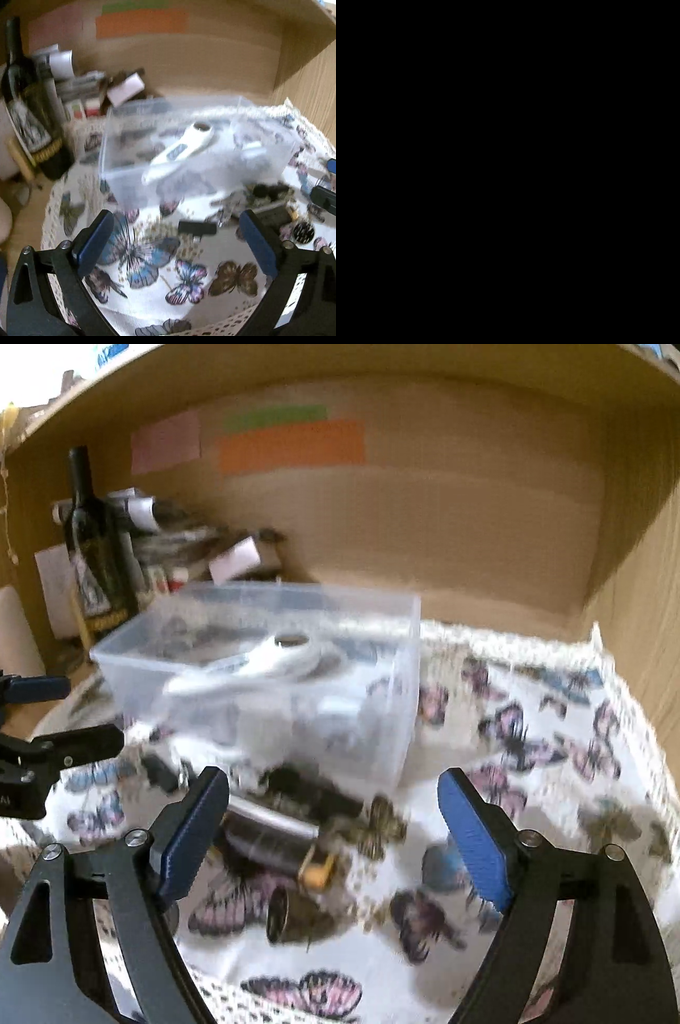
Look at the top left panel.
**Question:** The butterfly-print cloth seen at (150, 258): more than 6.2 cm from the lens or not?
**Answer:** yep

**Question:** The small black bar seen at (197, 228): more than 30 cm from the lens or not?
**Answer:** nope

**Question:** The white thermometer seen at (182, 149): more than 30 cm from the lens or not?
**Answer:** nope

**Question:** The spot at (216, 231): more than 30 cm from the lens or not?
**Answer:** nope

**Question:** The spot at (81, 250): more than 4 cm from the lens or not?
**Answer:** yep

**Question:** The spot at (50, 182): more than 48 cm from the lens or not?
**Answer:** nope

